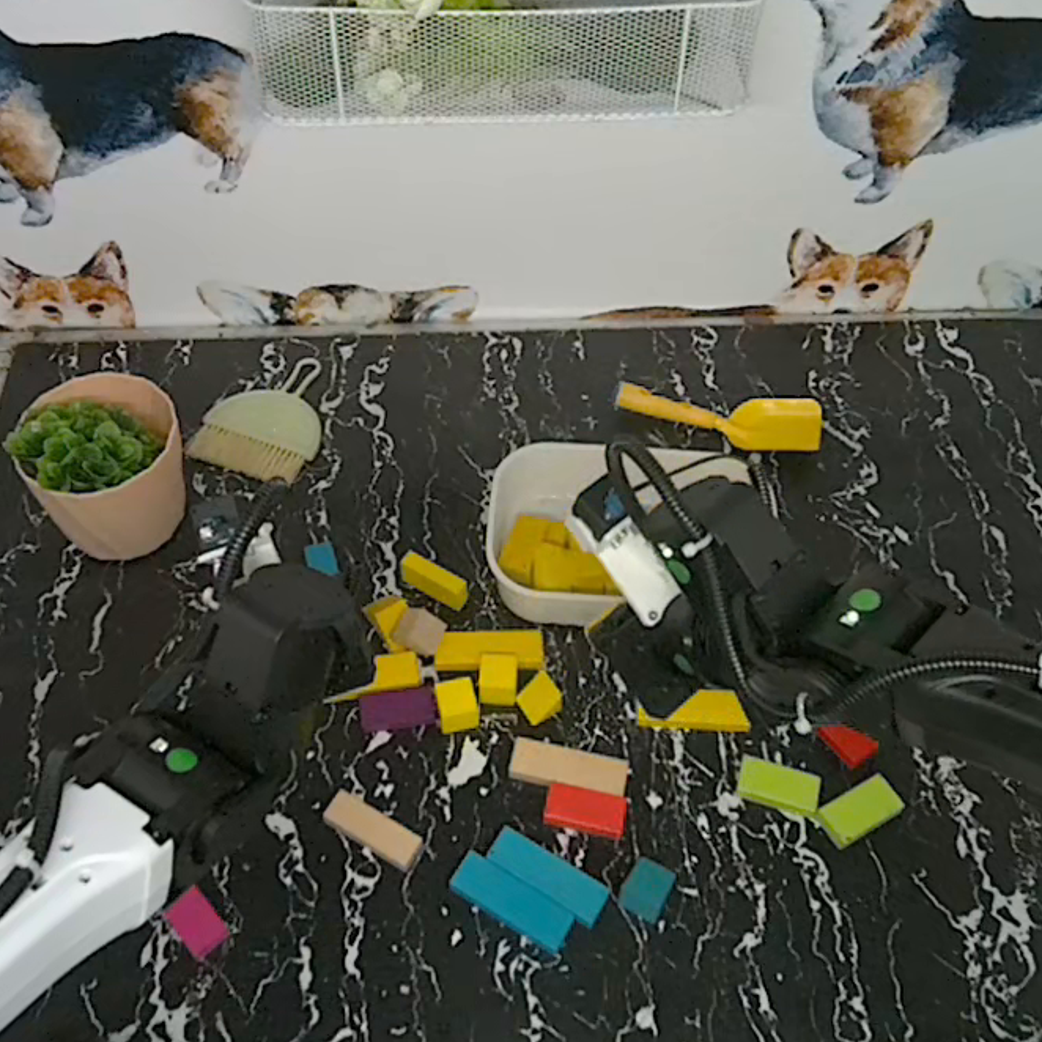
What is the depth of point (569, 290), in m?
1.258
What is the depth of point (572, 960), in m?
0.840
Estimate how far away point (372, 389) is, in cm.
118.8
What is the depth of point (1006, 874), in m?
0.877
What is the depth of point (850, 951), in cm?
84.0
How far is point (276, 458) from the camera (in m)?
1.129
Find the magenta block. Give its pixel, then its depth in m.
(191, 918), 0.858 m
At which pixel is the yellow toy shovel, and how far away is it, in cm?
(761, 424), 115.3 cm
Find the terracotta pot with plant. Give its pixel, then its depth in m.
(104, 455), 0.975 m
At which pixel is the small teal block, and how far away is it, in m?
(647, 888), 0.857 m
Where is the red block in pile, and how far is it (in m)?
(569, 805), 0.904 m
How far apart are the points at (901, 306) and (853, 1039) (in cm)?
76.3
